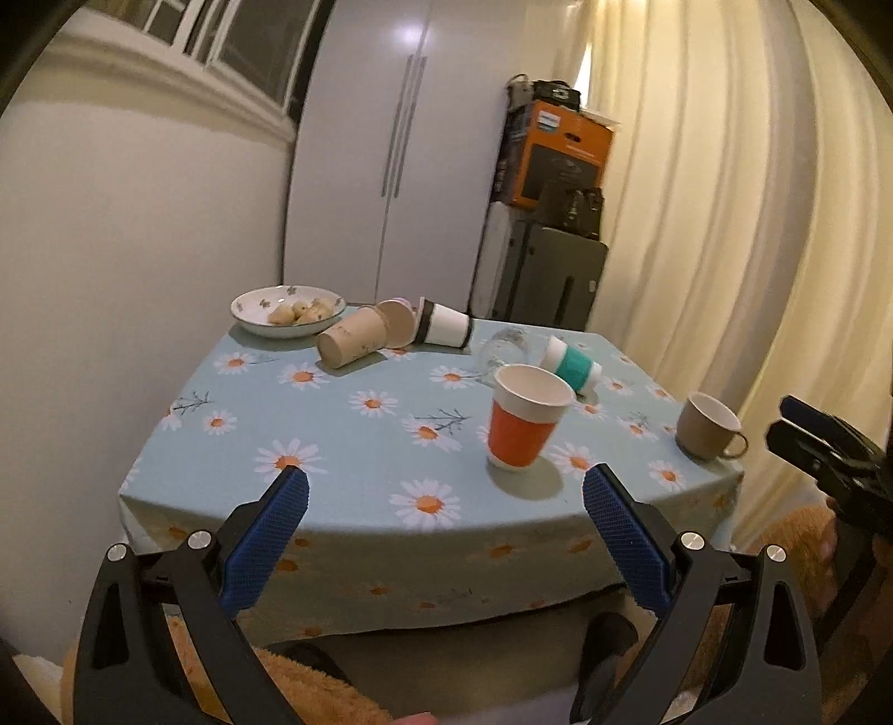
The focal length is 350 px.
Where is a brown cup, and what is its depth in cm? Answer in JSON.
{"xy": [361, 333], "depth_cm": 44.4}
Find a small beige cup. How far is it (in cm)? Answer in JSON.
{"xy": [708, 426], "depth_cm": 36.4}
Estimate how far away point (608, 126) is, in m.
1.205
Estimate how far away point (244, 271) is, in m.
1.108
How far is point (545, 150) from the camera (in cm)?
126.4
